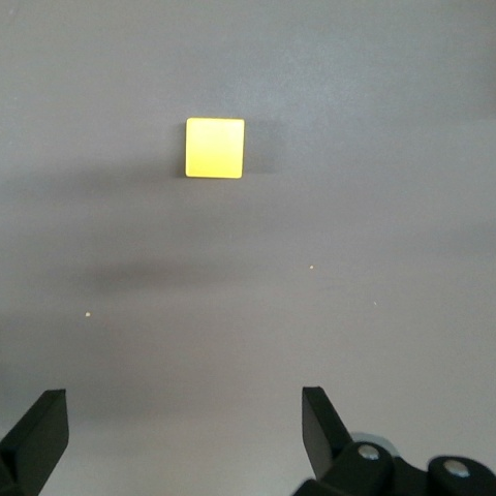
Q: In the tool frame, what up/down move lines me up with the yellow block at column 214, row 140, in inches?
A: 5.2 inches up
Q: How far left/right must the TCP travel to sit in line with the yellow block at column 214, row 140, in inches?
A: 0.6 inches right
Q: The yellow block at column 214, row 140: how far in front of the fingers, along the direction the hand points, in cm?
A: 19.6 centimetres
